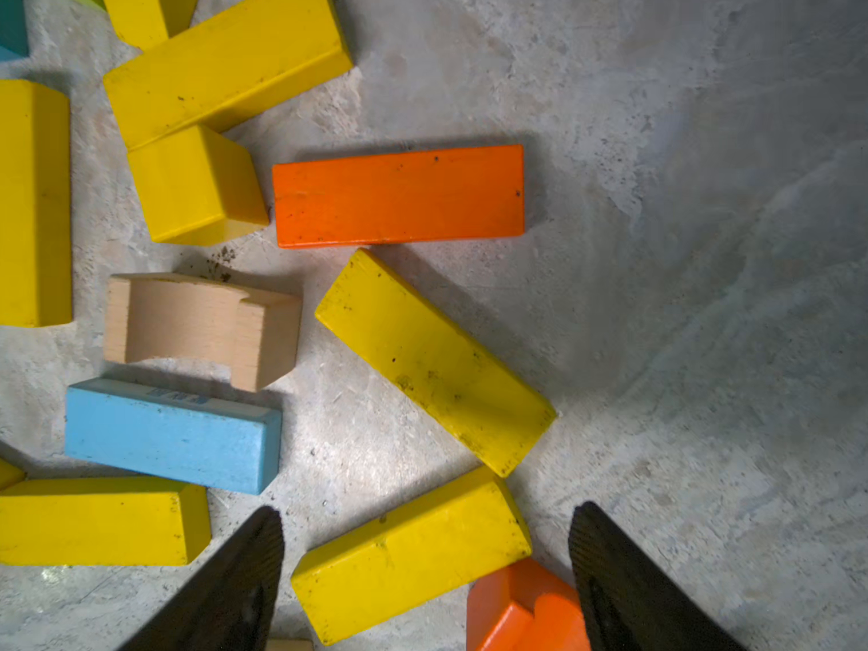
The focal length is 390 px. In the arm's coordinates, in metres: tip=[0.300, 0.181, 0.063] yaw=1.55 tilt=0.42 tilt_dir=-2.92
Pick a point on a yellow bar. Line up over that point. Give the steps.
Yellow bar: pixel (496, 415)
Going straight down, the gripper lands at: (430, 430)
Gap right in the image ~ 0.025 m
Gap up in the image ~ 0.012 m
Image right, in the arm's axes = (cos(yaw), sin(yaw)) = (cos(1.55), sin(1.55)) = (0.021, 1.000)
Image up, in the arm's axes = (-sin(yaw), cos(yaw)) = (-1.000, 0.021)
Move = gap right * image right + gap up * image up = 0.025 * (0.021, 1.000) + 0.012 * (-1.000, 0.021) = (-0.011, 0.025) m
Target = tip + move = (0.300, 0.181) + (-0.011, 0.025) = (0.289, 0.206) m
Length of the move = sqrt((-0.011)**2 + 0.025**2) = 0.027 m
Lined up already (within 0.02 m)? 0.027 >= 0.02, so no
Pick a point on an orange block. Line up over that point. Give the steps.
Orange block: pixel (443, 193)
Going straight down, the gripper lands at: (430, 430)
Gap right in the image ~ 0.004 m
Gap up in the image ~ 0.085 m
Image right, in the arm's axes = (cos(yaw), sin(yaw)) = (cos(1.55), sin(1.55)) = (0.021, 1.000)
Image up, in the arm's axes = (-sin(yaw), cos(yaw)) = (-1.000, 0.021)
Move = gap right * image right + gap up * image up = 0.004 * (0.021, 1.000) + 0.085 * (-1.000, 0.021) = (-0.085, 0.006) m
Target = tip + move = (0.300, 0.181) + (-0.085, 0.006) = (0.215, 0.187) m
Length of the move = sqrt((-0.085)**2 + 0.006**2) = 0.085 m
Lined up already (within 0.02 m)? 0.085 >= 0.02, so no
